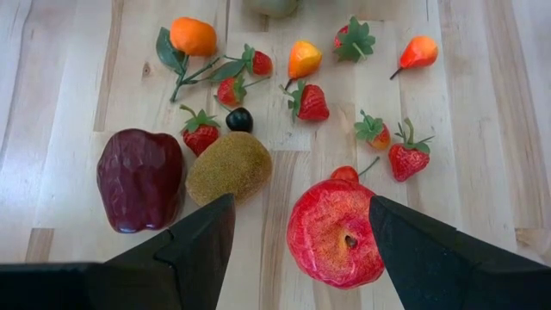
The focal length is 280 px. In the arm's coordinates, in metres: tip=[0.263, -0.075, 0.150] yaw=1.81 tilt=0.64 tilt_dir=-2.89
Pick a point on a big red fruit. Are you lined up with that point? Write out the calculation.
Big red fruit: pixel (336, 228)
Spot straight below the gripper: (294, 221)
Error right in the picture ≈ 0.027 m
Error up in the picture ≈ -0.006 m
Picture right, in the arm's axes = (cos(yaw), sin(yaw)) = (cos(1.81), sin(1.81)) = (-0.237, 0.972)
Picture up, in the arm's axes = (-sin(yaw), cos(yaw)) = (-0.972, -0.237)
Move = error right × picture right + error up × picture up = 0.027 × (-0.237, 0.972) + (-0.006) × (-0.972, -0.237) = (-0.001, 0.028) m
Goal = tip + move = (0.263, -0.075) + (-0.001, 0.028) = (0.262, -0.047) m
Length of the move = √((-0.001)² + 0.028²) = 0.028 m
Lined up (within 0.02 m)? 0.028 ≥ 0.02, so no
